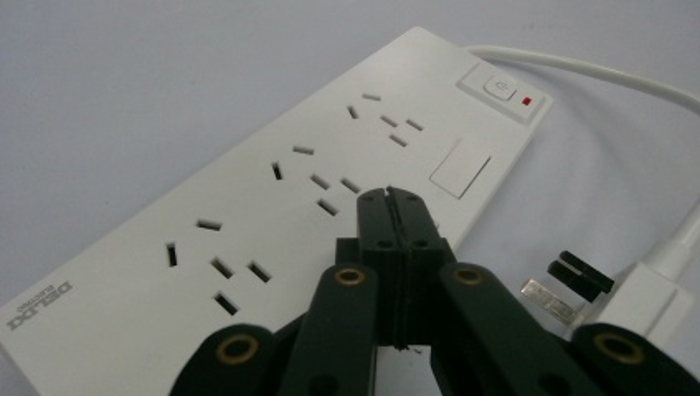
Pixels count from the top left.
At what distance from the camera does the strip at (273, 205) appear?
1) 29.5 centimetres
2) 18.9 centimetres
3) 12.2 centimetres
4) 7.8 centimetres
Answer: 3
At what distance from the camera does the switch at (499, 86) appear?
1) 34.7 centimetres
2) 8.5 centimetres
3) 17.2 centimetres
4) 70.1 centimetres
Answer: 3
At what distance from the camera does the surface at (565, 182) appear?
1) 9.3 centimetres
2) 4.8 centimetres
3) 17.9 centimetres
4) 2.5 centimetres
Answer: 3
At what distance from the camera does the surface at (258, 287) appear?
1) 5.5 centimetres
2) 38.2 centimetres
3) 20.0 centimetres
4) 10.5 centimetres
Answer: 4
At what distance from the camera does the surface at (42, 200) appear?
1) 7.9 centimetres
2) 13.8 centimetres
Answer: 2
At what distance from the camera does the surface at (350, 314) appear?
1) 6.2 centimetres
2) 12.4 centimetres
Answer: 1
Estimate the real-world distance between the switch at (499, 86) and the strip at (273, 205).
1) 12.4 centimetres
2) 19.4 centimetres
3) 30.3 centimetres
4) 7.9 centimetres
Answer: 1
